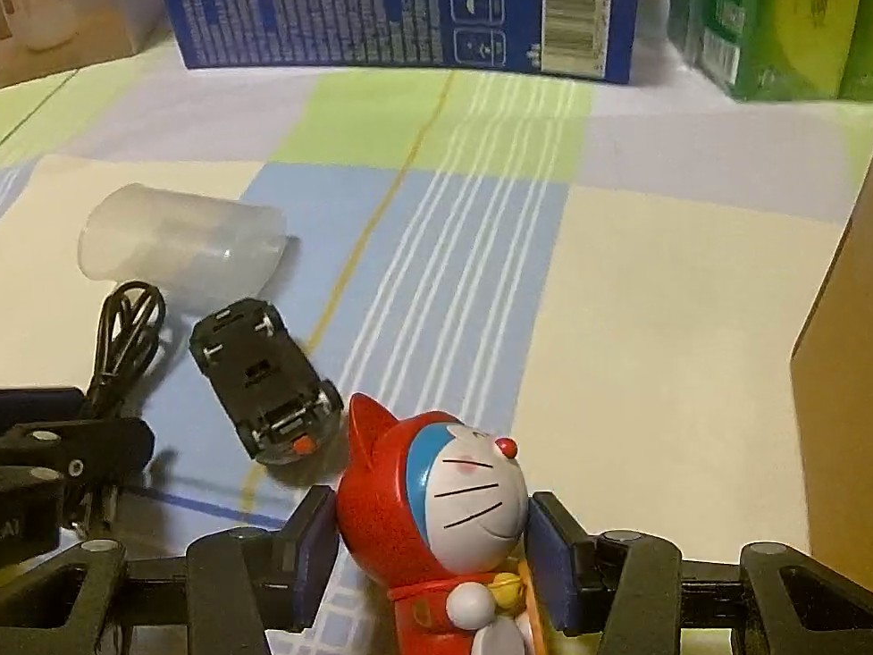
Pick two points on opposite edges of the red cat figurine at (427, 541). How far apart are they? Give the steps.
True size: about 3.4 cm
Edge pixels: (346, 545), (520, 537)
Size in the image = sqrt((520 - 346)^2 + (545 - 537)^2) = 174 px
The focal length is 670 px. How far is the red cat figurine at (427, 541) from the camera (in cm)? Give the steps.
Distance = focal length * true size / size in the image = 670 * 3.4 / 174 = 13.1 cm
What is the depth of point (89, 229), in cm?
23.8
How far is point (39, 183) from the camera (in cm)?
31.6
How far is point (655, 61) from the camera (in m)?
0.349
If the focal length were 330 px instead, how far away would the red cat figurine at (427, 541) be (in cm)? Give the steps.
Distance = focal length * true size / size in the image = 330 * 3.4 / 174 = 6.4 cm
